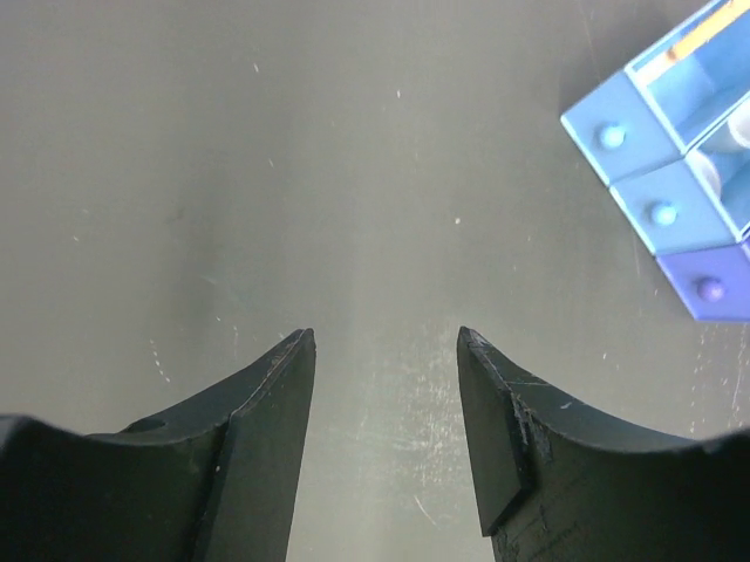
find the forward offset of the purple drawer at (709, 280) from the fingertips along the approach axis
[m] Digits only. 0.158
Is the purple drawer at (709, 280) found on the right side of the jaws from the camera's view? Yes
